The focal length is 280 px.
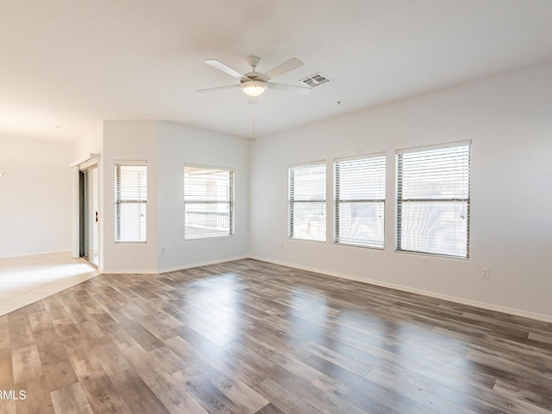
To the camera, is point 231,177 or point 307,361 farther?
point 231,177

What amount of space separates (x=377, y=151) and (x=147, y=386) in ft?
14.0

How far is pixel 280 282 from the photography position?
4.65 meters

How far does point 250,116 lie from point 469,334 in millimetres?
4343

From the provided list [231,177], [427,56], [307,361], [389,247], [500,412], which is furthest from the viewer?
[231,177]

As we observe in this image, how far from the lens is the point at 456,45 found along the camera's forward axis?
281cm

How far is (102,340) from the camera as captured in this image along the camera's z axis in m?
2.61

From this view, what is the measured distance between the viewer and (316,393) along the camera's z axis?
194 centimetres

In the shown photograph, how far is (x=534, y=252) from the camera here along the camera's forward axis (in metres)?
3.30

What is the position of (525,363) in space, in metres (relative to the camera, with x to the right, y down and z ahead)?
(2.08, 1.30, 2.38)

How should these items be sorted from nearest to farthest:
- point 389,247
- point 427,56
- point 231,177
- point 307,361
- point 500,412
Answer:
point 500,412, point 307,361, point 427,56, point 389,247, point 231,177

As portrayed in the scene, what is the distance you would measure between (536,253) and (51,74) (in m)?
6.07

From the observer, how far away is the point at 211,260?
19.6 feet

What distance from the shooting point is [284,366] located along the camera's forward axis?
7.37 ft

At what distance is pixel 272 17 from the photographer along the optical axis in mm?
2358

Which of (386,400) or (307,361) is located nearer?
(386,400)

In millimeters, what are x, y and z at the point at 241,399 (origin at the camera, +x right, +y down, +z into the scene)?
(-238, 1306, 1866)

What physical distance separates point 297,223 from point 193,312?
121 inches

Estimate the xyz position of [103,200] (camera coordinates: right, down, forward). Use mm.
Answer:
(-3220, -126, 5048)

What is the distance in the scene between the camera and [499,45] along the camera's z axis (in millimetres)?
2830

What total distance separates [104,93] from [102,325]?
3.07 m

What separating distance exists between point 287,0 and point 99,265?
551cm

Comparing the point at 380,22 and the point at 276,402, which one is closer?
the point at 276,402
